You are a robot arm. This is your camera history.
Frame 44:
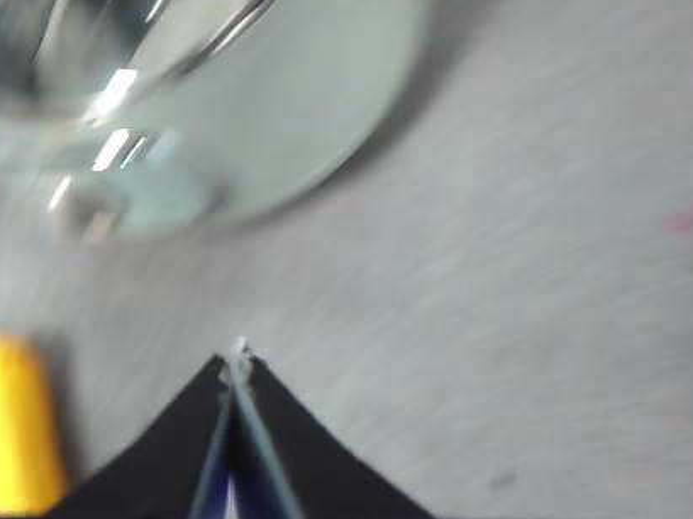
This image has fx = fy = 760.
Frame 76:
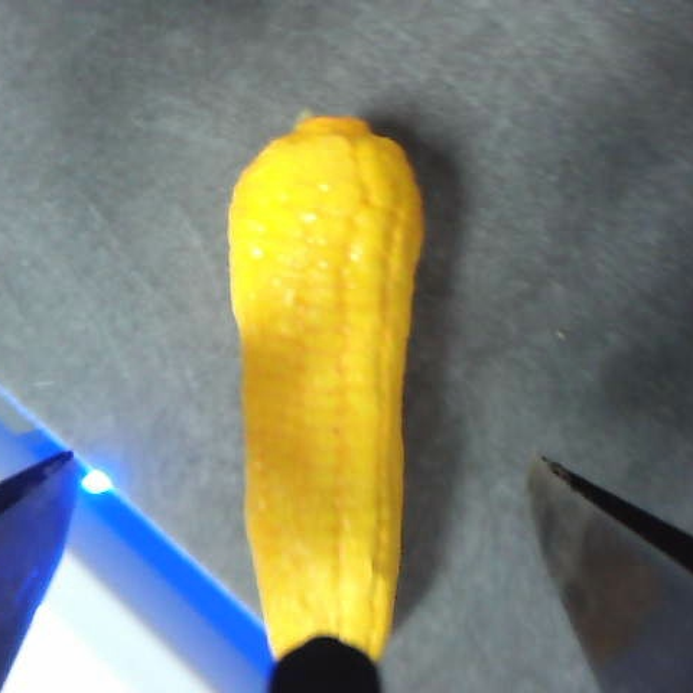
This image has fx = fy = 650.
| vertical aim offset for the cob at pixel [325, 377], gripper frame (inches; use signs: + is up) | +0.7 |
